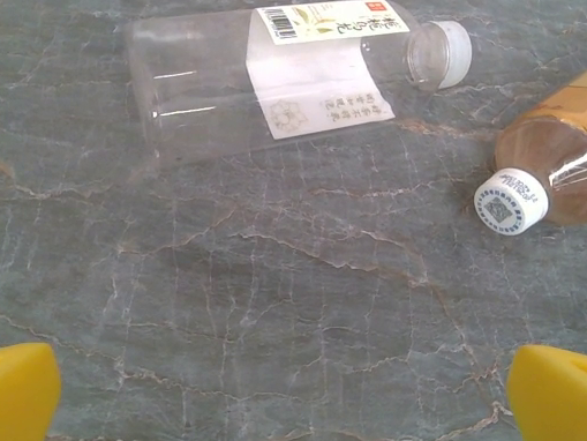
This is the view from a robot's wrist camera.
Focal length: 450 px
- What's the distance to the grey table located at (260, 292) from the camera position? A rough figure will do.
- The grey table located at (260, 292) is at a depth of 22 centimeters.
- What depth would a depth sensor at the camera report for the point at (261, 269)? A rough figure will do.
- The distance from the camera to the point at (261, 269) is 23 centimeters.
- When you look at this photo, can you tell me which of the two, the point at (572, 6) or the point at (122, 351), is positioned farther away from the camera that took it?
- Ranking the point at (572, 6) and the point at (122, 351) by depth, the farther comes out as the point at (572, 6).
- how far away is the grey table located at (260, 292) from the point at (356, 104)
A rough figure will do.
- The point at (356, 104) and the grey table located at (260, 292) are 14 centimeters apart.
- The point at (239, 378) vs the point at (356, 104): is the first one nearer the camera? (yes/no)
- Yes.
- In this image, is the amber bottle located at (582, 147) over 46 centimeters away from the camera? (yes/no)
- No.
